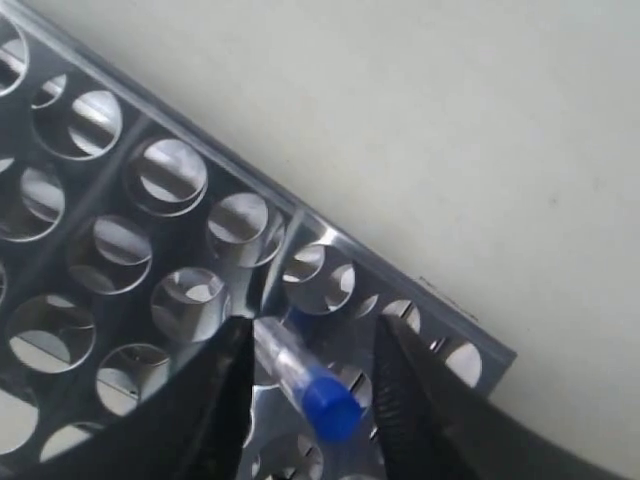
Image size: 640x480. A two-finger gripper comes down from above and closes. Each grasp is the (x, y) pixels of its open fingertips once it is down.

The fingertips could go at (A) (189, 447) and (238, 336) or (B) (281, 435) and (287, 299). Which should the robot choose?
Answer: B

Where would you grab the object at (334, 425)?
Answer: [[286, 421], [317, 308]]

